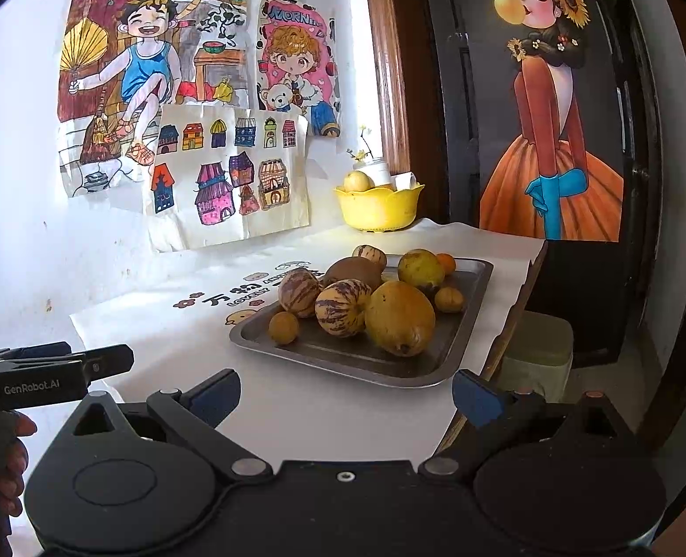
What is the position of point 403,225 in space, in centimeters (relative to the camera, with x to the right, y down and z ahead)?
(13.2, -11.6, 70.7)

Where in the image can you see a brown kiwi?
(353, 272)

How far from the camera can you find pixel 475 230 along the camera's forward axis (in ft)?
2.213

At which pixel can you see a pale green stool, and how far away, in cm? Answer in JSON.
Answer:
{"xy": [536, 351], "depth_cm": 65.6}

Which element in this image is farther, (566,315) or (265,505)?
(566,315)

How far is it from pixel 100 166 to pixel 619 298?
1574 millimetres

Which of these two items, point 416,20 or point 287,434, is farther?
point 416,20

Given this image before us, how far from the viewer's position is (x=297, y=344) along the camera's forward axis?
28.3cm

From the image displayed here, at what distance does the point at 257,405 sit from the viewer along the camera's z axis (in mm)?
207

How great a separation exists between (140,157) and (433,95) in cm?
79.5

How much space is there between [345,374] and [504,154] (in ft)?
3.104

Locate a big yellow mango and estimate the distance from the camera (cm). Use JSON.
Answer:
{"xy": [400, 318], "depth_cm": 22.6}

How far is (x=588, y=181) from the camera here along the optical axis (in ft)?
2.762

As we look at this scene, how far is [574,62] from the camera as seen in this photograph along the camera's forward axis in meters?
0.712

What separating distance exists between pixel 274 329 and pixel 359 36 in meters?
0.832

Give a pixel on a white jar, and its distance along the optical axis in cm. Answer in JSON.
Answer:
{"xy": [380, 171], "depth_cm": 67.9}

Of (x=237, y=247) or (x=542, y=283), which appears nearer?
(x=237, y=247)

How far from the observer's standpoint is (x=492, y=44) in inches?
29.90

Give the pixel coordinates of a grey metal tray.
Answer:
(468, 287)

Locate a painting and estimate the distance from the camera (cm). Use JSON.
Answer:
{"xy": [558, 166], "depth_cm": 85.2}

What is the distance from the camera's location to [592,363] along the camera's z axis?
104.6cm

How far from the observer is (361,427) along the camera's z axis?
182 mm

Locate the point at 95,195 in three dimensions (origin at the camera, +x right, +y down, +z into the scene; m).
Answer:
(-0.372, -0.129, 0.380)
